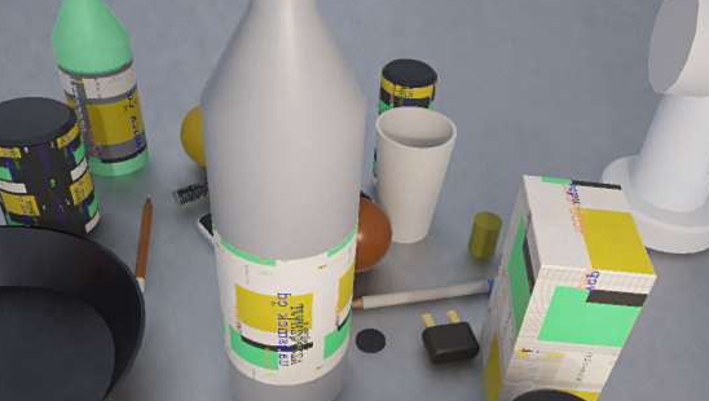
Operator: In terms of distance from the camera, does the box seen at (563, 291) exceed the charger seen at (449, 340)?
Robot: nope
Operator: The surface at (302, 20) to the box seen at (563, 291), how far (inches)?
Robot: 8.4 in
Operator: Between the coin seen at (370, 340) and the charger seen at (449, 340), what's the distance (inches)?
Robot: 2.5 in
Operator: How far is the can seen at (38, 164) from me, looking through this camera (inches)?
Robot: 21.3 in
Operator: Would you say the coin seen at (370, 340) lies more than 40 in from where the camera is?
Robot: nope
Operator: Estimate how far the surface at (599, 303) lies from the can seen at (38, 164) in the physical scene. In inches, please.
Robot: 17.2 in
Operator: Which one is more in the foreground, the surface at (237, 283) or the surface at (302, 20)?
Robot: the surface at (302, 20)
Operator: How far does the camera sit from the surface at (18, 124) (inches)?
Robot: 21.4 in
